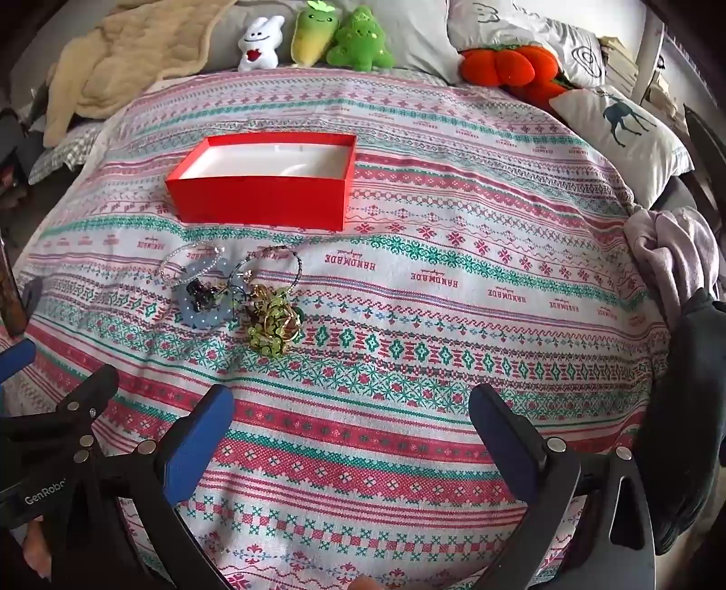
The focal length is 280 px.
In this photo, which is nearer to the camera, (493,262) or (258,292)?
(258,292)

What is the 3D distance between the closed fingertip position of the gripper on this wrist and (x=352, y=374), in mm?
42

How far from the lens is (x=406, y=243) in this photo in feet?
0.775

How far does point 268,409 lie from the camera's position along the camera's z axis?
0.158 m

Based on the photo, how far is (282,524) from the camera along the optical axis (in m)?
0.124

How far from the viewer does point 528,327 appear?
0.210 metres

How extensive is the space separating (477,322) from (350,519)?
0.175 metres

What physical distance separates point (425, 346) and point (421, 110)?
40.9 cm

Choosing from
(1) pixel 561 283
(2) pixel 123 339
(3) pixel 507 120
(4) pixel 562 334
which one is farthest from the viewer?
(3) pixel 507 120

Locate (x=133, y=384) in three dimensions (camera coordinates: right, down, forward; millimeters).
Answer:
(-170, 60, 157)

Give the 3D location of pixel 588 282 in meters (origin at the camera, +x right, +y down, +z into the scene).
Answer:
(0.264, -0.026, 0.232)

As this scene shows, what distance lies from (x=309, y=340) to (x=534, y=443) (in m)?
0.159

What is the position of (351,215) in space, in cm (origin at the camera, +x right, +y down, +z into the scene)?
(-0.3, -9.0, 26.5)

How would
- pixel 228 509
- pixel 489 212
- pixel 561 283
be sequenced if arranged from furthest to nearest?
pixel 489 212 > pixel 561 283 > pixel 228 509

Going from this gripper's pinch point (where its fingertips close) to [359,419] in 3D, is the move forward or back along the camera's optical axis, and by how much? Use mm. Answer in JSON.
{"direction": "forward", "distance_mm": 32}

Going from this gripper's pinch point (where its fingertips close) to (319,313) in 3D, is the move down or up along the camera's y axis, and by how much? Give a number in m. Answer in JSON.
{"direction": "up", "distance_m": 0.031}

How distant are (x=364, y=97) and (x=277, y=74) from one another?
20.5 centimetres

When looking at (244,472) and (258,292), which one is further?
(258,292)

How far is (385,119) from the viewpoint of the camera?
14.57 inches

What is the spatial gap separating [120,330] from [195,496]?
0.149 metres

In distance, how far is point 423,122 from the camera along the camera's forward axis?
37.3cm

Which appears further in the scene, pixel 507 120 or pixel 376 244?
pixel 507 120

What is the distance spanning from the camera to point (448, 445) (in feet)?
0.510

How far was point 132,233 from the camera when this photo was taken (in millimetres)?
226

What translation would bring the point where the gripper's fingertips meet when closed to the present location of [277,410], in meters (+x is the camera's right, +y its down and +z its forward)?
(-0.049, 0.028, 0.030)

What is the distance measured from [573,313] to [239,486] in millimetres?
316

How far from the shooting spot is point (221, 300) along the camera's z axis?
20.7 centimetres
